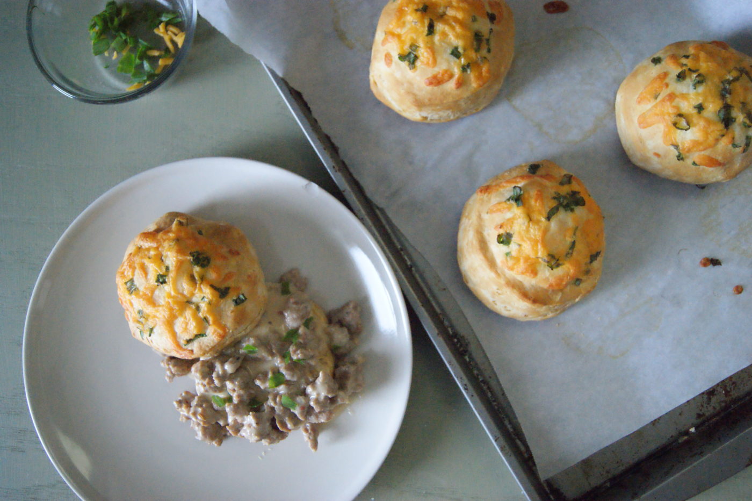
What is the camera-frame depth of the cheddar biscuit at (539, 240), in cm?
41.0
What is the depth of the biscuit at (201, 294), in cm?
41.2
